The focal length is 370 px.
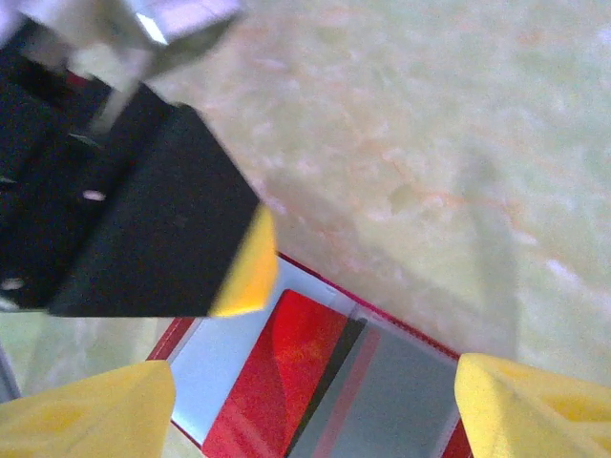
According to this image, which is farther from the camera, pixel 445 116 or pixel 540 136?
pixel 445 116

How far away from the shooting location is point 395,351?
0.17m

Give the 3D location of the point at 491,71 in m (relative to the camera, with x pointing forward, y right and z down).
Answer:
(0.226, 0.112, -0.097)

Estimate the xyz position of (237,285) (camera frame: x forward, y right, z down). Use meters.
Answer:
(0.106, -0.020, 0.016)

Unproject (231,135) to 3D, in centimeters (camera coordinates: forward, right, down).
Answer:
(26.3, -5.4, -6.7)

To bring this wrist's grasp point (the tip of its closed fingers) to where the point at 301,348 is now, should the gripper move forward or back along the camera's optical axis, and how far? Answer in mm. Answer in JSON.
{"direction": "forward", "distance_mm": 87}

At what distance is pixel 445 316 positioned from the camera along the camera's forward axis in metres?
0.18

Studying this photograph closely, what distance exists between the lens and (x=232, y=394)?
0.587 feet

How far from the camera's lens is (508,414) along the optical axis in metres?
0.07

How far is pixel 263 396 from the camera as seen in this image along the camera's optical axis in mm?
175

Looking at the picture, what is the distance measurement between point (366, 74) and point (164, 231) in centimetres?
20.6

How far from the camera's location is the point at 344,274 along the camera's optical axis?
200 mm

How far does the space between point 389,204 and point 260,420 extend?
12.9 cm

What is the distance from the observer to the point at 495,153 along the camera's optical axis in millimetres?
204

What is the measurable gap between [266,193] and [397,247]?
8.8 cm

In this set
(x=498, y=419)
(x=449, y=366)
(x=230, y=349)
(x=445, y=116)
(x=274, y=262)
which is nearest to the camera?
(x=498, y=419)

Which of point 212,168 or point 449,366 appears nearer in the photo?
point 212,168

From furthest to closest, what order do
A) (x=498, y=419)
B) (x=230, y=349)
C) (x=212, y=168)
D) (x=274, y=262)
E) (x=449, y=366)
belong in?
1. (x=230, y=349)
2. (x=449, y=366)
3. (x=274, y=262)
4. (x=212, y=168)
5. (x=498, y=419)

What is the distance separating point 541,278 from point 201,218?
0.16 metres

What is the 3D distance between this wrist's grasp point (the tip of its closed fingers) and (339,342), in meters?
0.09

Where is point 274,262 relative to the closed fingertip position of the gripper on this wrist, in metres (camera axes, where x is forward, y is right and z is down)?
(0.030, -0.013, -0.025)

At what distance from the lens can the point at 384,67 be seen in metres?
0.25

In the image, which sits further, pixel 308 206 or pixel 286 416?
pixel 308 206

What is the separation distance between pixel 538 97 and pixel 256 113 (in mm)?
178

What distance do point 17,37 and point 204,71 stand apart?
0.770 ft

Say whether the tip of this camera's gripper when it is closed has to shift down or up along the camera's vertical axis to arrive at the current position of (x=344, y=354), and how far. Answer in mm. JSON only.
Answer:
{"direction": "down", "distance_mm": 22}

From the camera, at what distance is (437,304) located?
18.2 cm
